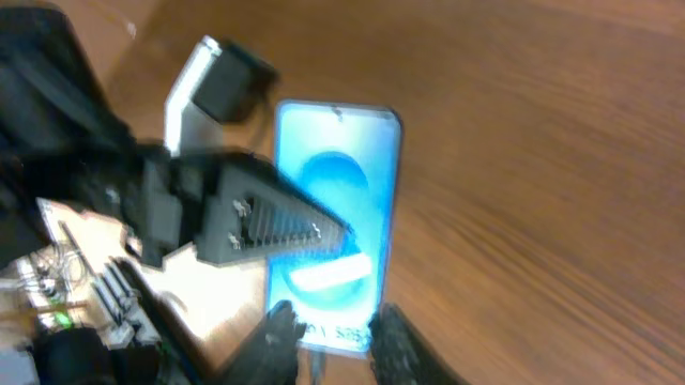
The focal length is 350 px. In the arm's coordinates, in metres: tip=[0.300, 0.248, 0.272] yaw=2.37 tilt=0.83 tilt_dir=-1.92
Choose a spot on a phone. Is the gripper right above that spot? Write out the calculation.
Phone: pixel (338, 139)
Going straight down, the gripper lands at: (456, 308)
Gap right in the image ≈ -0.033 m
Gap up in the image ≈ 0.092 m
Image right, in the arm's axes = (cos(yaw), sin(yaw)) = (cos(2.37), sin(2.37)) = (-0.717, 0.697)
Image up, in the arm's axes = (-sin(yaw), cos(yaw)) = (-0.697, -0.717)
Move = gap right × image right + gap up × image up = -0.033 × (-0.717, 0.697) + 0.092 × (-0.697, -0.717) = (-0.040, -0.089) m
Target = tip + move = (0.300, 0.248) + (-0.040, -0.089) = (0.260, 0.159) m
Length of the move = √((-0.040)² + (-0.089)²) = 0.098 m
Lined up (within 0.02 m)? 0.098 ≥ 0.02, so no
